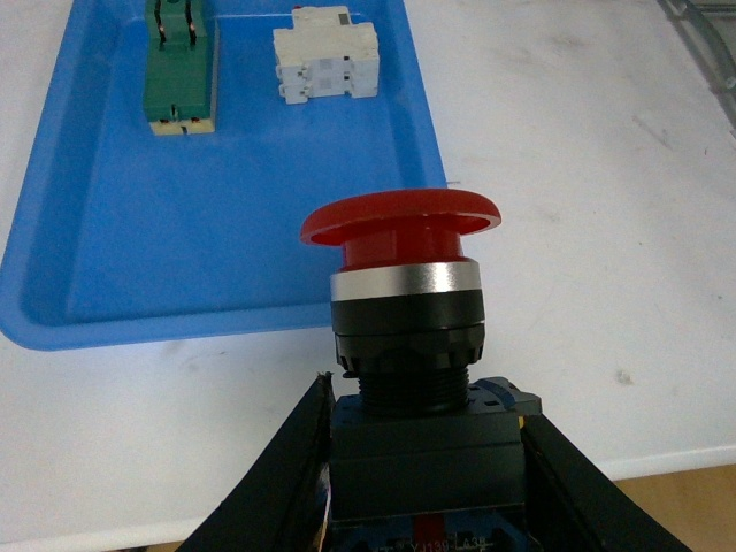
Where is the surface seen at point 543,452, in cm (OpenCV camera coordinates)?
(2.9, 2.8, 7.6)

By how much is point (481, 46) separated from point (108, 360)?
0.385m

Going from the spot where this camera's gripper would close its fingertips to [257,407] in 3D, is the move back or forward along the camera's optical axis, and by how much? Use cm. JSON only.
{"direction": "forward", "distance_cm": 15.8}

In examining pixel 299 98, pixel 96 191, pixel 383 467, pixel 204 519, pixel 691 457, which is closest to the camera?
pixel 383 467

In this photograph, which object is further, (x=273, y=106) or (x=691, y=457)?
(x=273, y=106)

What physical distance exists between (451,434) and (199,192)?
0.291m

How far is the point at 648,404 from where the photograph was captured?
0.274m

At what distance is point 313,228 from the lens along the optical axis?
8.7 centimetres

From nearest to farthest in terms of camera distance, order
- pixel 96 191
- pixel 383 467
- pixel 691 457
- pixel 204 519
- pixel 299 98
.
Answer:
pixel 383 467 → pixel 204 519 → pixel 691 457 → pixel 96 191 → pixel 299 98

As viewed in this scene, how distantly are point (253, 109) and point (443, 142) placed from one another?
0.489 feet

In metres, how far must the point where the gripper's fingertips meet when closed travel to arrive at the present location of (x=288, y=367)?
0.181

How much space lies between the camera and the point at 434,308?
8.0cm

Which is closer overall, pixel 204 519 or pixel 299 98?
pixel 204 519

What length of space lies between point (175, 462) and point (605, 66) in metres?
0.457

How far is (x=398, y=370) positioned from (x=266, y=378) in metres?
0.204

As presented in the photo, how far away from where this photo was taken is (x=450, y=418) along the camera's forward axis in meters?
0.077

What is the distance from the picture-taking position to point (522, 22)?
16.69 inches

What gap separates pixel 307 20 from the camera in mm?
348

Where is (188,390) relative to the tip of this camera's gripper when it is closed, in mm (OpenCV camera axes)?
(-112, 40, 161)

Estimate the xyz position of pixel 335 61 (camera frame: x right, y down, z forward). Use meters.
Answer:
(-0.024, -0.162, 0.335)

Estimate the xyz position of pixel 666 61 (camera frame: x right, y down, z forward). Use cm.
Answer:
(27.2, -20.1, 41.3)

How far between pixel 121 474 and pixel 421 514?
226 mm

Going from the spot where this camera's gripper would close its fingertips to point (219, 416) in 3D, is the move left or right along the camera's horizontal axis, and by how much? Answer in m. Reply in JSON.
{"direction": "left", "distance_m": 0.092}

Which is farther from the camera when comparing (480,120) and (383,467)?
(480,120)

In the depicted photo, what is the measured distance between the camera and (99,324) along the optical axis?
0.245 metres

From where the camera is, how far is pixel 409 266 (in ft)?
0.263

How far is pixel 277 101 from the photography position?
0.360 m
